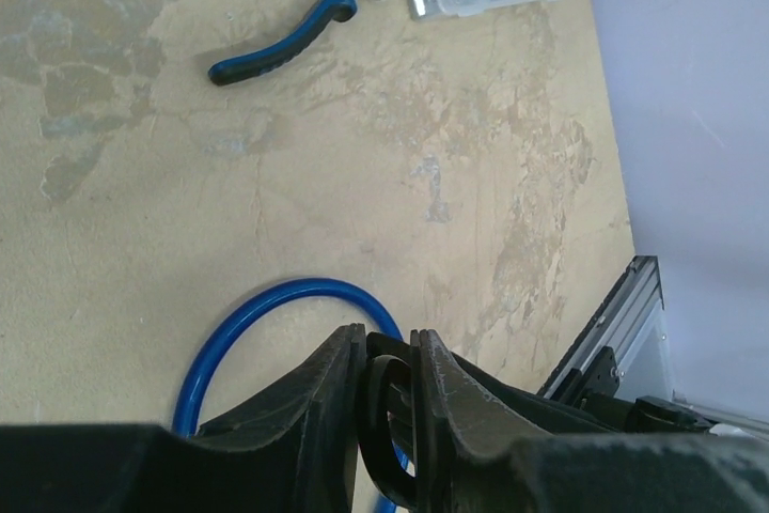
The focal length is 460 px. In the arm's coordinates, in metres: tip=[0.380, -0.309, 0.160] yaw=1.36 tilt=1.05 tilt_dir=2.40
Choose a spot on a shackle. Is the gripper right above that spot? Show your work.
Shackle: pixel (382, 429)
Spot straight below the gripper: (220, 300)
Gap right in the image ≈ -0.019 m, ignoring height (the point only appears right of the landing spot because of the viewpoint)
Gap up in the image ≈ -0.020 m
Image right, in the arm's axes = (cos(yaw), sin(yaw)) = (cos(1.36), sin(1.36)) = (0.209, 0.978)
Image up, in the arm's axes = (-sin(yaw), cos(yaw)) = (-0.978, 0.209)
Move = gap right × image right + gap up × image up = -0.019 × (0.209, 0.978) + (-0.020) × (-0.978, 0.209) = (0.016, -0.023) m
New position = tip + move = (0.380, -0.309) + (0.016, -0.023) = (0.396, -0.332) m
Length of the move = √(0.016² + (-0.023)²) = 0.028 m
Lined up (within 0.02 m)? 0.028 ≥ 0.02, so no
